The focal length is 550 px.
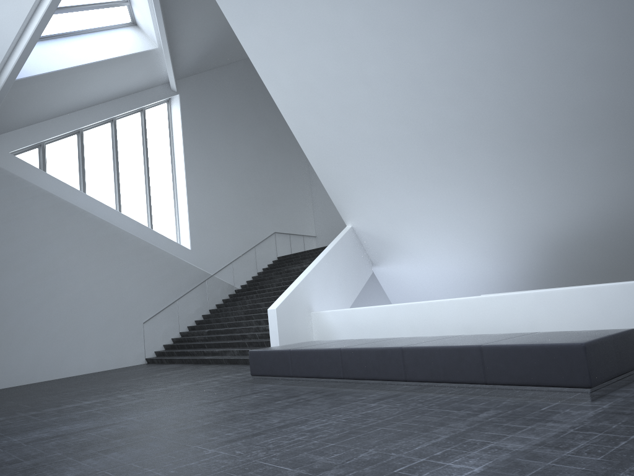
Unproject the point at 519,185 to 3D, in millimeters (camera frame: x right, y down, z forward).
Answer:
(4393, -1137, 11932)

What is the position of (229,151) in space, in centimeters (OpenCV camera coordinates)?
(-358, -353, 2244)

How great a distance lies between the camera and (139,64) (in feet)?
56.8

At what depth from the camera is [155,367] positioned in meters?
15.4

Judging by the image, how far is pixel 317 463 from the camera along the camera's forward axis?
4191 mm

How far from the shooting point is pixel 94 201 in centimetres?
1664

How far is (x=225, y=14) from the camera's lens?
12.7 m

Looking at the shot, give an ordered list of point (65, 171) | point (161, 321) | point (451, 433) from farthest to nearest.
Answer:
point (161, 321), point (65, 171), point (451, 433)

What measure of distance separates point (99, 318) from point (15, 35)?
801 centimetres

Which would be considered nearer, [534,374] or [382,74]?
[534,374]

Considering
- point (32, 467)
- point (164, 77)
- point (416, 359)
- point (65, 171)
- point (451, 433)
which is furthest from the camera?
point (164, 77)

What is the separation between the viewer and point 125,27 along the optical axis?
55.6ft

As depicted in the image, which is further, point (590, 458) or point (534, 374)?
point (534, 374)

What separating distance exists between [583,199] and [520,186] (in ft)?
4.25

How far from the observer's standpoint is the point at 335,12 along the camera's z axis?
10.8m

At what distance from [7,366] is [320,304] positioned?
8.04 metres

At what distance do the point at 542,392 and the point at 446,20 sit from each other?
658 centimetres

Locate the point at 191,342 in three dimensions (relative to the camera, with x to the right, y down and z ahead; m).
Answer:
(-4.01, 3.32, 17.49)

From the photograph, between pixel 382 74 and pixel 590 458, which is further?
pixel 382 74

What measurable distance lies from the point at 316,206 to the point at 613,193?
57.3 ft

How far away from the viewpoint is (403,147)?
42.9 ft

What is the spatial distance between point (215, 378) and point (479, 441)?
7.47 meters

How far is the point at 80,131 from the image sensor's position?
676 inches
